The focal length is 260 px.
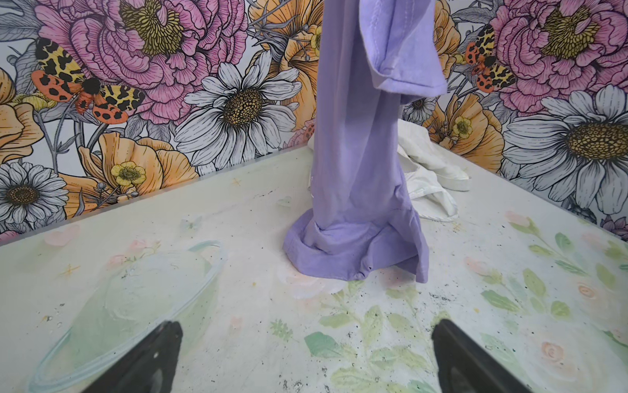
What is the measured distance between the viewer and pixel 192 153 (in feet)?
2.02

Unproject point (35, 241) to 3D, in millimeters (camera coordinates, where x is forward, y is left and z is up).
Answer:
(468, 508, -76)

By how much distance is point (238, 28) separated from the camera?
0.54m

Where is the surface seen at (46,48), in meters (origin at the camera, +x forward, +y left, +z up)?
(0.395, 0.423, 0.219)

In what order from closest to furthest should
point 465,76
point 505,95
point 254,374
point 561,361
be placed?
point 254,374, point 561,361, point 505,95, point 465,76

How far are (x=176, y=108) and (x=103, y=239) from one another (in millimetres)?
277

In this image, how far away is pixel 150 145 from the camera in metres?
0.56

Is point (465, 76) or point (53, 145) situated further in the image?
point (465, 76)

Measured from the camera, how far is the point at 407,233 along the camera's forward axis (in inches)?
16.15

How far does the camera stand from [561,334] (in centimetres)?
39.6

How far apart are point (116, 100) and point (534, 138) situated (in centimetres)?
94.6

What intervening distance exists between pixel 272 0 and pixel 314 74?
0.19 meters

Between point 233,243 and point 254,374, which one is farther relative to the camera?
point 233,243

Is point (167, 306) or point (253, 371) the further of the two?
point (167, 306)

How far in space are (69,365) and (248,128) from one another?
0.52 meters

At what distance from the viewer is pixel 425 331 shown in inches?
15.26

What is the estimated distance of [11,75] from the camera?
389mm

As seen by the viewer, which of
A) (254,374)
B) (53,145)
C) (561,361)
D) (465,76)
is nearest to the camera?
(254,374)

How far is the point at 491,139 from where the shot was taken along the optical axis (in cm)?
74.8

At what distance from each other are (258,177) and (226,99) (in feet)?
0.61

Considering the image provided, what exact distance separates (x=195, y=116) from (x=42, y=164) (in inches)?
11.13

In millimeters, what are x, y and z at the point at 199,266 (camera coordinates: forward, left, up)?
(448, 197, -111)

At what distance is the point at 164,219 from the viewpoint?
0.52 metres
